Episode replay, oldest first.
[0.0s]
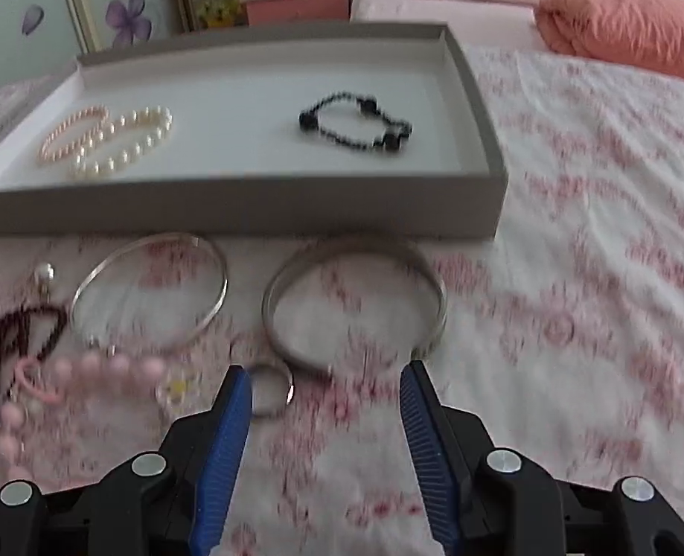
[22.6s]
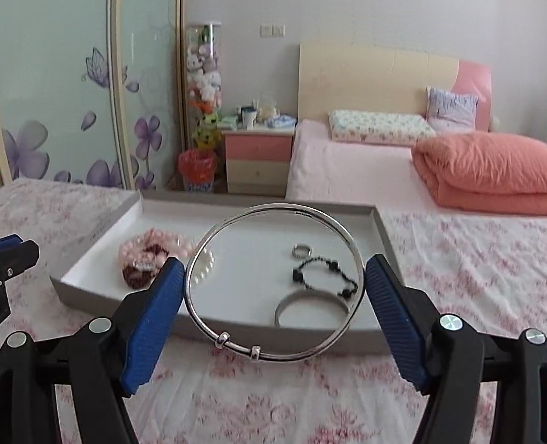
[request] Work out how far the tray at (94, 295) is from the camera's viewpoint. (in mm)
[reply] roughly 241 millimetres
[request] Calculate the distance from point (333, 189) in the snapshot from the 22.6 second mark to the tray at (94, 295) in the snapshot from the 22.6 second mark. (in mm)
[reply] roughly 1088 millimetres
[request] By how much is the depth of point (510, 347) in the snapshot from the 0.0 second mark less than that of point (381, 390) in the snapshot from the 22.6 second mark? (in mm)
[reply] 47 millimetres
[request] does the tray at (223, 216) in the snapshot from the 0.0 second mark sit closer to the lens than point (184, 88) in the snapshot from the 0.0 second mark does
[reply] yes
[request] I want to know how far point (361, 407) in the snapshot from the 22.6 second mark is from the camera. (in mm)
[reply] roughly 195 millimetres
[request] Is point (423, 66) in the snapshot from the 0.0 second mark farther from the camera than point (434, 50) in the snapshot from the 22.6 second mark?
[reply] no
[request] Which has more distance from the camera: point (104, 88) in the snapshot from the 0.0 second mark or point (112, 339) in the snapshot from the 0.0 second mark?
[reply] point (104, 88) in the snapshot from the 0.0 second mark
